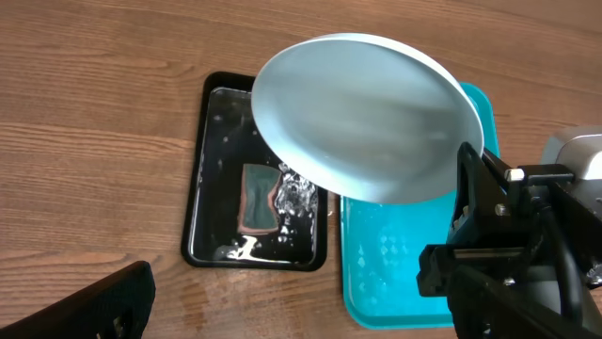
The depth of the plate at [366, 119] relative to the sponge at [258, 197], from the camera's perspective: closer.
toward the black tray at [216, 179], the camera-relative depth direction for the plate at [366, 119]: farther
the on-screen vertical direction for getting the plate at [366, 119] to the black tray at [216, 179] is down
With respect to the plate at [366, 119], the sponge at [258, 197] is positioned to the left in the frame.
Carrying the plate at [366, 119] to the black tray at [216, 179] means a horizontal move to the left in the frame.
